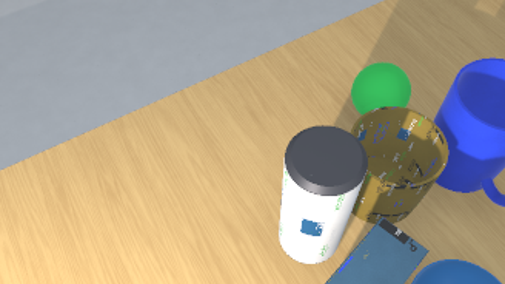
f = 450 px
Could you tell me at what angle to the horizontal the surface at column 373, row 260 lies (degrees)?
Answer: About 0 degrees
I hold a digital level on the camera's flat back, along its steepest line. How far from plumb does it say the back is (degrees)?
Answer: About 56 degrees
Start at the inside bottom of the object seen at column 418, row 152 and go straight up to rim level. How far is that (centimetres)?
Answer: About 7.0 centimetres
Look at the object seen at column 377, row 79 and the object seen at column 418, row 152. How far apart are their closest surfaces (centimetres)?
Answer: About 2.9 centimetres
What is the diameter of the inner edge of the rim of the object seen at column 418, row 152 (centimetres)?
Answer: About 7.2 centimetres
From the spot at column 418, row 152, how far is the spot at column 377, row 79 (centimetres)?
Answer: About 7.7 centimetres
